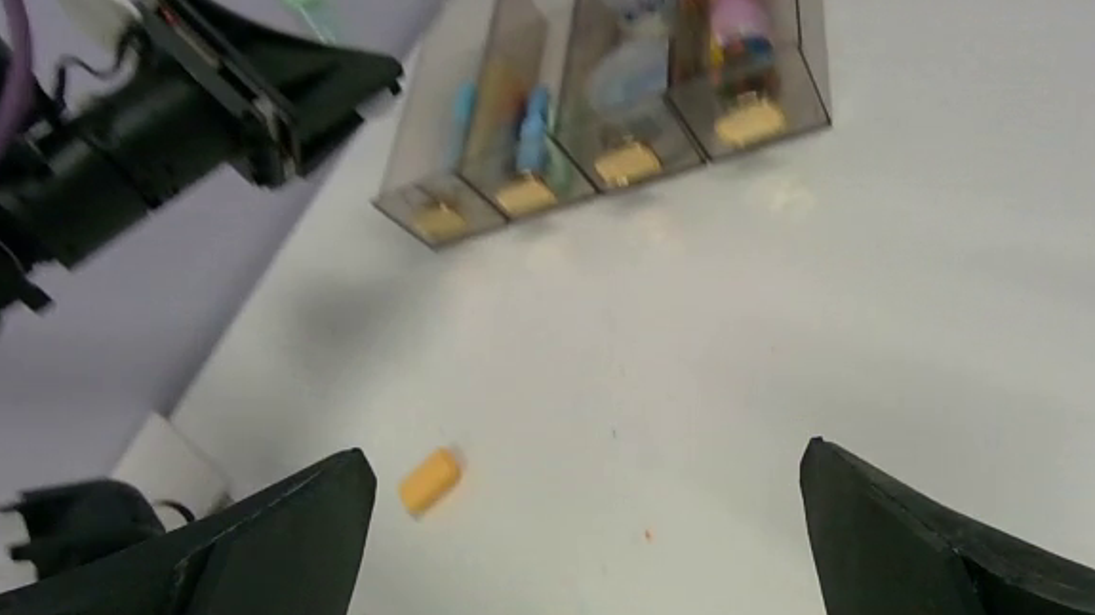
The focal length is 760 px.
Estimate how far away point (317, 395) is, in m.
0.59
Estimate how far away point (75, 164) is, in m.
0.34
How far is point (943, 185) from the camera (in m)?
0.38
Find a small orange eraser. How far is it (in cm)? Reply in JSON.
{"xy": [437, 476], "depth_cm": 46.0}
